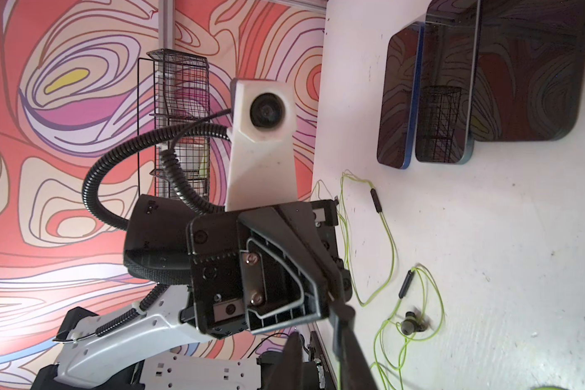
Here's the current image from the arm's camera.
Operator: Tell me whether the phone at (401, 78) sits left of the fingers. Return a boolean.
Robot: false
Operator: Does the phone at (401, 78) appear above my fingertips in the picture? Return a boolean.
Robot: true
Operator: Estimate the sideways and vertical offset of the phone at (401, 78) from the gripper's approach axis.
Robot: 0.091 metres right / 0.045 metres up
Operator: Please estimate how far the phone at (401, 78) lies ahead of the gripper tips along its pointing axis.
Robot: about 0.290 metres
